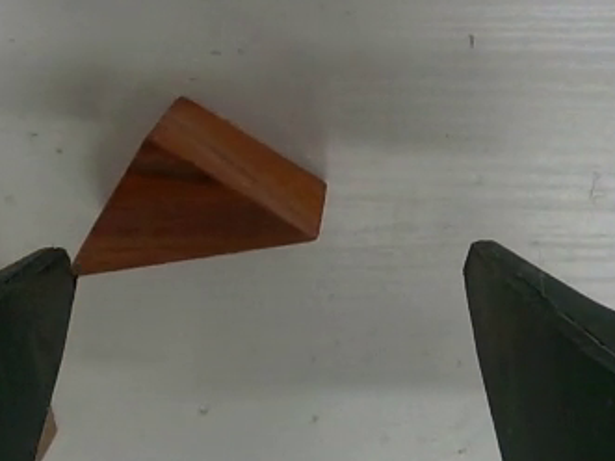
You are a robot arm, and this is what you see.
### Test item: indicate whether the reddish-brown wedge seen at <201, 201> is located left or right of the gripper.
left

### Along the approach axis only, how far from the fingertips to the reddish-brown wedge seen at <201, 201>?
1.2 centimeters

